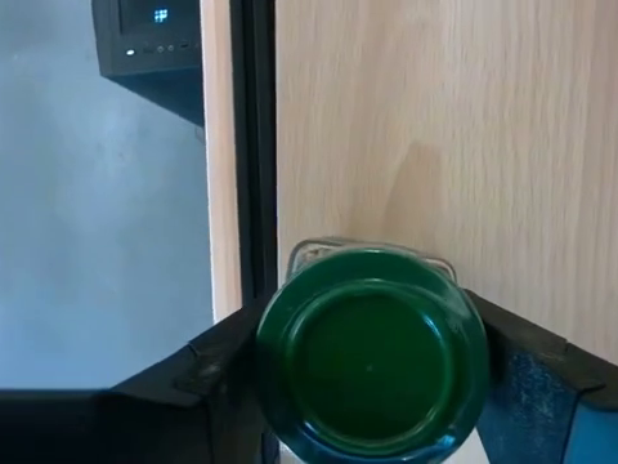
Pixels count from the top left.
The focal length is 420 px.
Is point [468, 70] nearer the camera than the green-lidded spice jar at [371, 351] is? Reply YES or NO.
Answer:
NO.
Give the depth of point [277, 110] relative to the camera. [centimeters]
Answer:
Around 18.2cm.
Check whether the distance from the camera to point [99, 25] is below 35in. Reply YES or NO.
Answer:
YES.
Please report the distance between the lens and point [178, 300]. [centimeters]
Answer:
Its depth is about 109.7cm.
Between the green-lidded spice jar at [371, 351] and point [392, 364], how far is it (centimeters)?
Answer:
My estimate is 0.4cm.
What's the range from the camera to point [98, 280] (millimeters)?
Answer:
It's about 1136mm away.
